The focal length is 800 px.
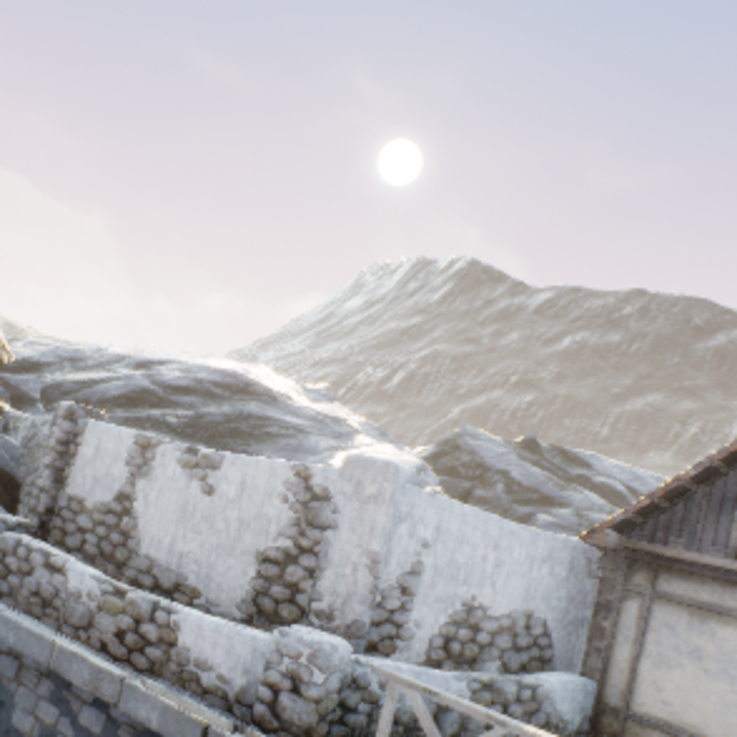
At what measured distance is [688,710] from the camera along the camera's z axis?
450 inches

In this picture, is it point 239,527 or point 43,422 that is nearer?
point 239,527

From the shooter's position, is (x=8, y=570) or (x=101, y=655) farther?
(x=8, y=570)

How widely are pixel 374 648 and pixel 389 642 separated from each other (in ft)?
0.85

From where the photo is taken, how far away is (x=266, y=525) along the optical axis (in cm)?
1001

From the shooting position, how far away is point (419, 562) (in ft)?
32.5

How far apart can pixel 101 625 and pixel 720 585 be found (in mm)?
8451

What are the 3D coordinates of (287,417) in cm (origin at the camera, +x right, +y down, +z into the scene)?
(-282, 173, 2588)

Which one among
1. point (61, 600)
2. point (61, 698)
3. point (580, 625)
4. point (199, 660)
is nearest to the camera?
point (199, 660)

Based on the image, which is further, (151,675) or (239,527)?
(239,527)

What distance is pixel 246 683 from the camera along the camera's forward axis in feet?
27.4

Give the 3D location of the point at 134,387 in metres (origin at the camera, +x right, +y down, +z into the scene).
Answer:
(-6.97, 0.65, 22.72)

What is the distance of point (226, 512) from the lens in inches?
411

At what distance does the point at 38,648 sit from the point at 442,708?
206 inches

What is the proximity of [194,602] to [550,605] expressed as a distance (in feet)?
17.2

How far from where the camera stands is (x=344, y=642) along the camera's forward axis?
27.5 ft

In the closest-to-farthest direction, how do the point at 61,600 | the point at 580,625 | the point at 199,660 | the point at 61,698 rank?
the point at 199,660 < the point at 61,698 < the point at 61,600 < the point at 580,625

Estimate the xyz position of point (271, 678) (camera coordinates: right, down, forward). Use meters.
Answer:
(-1.04, 3.27, 8.05)

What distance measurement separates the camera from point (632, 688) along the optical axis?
11.9 m

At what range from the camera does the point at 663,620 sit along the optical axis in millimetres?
11944

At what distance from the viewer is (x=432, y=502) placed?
10.0 metres

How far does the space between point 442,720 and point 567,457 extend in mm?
24978

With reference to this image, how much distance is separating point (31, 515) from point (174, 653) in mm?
4941
